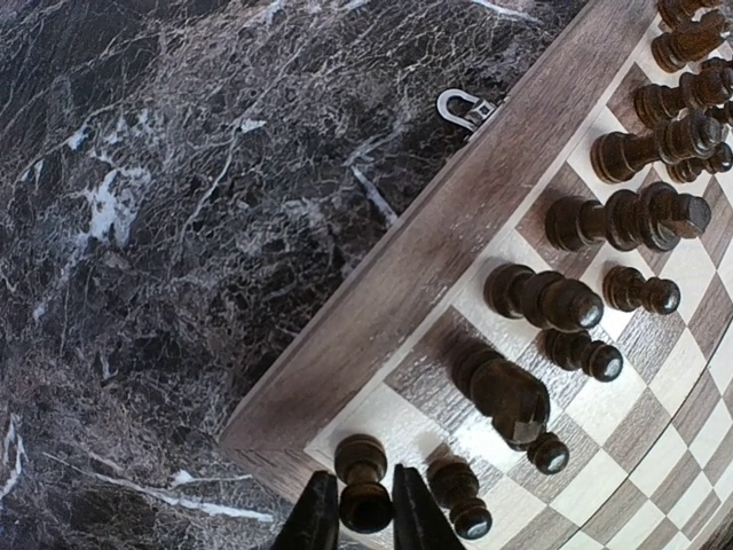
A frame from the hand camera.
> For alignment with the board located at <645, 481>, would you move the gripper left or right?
Looks like right.
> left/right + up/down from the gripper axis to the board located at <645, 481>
Go 128 mm to the right and 50 mm down.
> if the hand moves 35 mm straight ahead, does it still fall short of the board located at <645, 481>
no
